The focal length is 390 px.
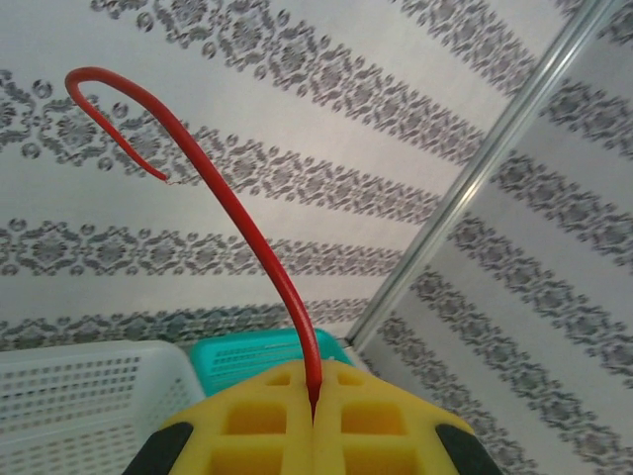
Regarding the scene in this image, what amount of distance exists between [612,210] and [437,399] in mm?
458

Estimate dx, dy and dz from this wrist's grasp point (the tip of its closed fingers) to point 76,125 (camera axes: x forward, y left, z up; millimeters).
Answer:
(245, 206, 136)

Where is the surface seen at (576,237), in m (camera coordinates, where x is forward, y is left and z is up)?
(0.618, -0.427, 0.004)

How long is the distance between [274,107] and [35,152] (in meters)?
0.24

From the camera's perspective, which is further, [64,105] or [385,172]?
[385,172]

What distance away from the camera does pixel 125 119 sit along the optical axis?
0.36 meters

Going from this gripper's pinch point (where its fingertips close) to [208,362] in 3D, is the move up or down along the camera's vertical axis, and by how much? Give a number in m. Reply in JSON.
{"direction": "down", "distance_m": 0.133}

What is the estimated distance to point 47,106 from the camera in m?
0.32

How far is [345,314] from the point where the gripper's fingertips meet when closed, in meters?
0.76

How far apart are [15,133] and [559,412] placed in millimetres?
805

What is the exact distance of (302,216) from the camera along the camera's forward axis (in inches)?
22.66

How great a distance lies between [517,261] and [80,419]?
69.6 centimetres

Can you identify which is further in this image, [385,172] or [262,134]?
[385,172]

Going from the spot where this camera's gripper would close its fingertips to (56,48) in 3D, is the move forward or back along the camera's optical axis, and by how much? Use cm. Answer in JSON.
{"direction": "forward", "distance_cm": 20.6}

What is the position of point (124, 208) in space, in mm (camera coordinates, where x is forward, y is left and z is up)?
(413, 198, 35)

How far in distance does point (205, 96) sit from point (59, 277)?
0.825 feet

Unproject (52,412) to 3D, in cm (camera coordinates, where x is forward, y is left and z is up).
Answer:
(43.0, 28.7, -19.2)

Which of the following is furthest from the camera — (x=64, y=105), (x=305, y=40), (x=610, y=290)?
(x=610, y=290)

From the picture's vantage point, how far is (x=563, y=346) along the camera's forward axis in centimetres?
62.4

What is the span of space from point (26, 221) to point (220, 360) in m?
0.30

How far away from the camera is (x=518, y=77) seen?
643 millimetres

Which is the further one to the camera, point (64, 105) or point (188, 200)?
point (188, 200)

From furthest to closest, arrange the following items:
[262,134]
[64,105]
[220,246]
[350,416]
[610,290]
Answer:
[610,290] → [220,246] → [262,134] → [64,105] → [350,416]

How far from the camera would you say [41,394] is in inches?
16.30

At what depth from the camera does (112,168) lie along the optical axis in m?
0.38

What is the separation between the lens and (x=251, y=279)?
60.3 centimetres

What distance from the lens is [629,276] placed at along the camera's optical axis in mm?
567
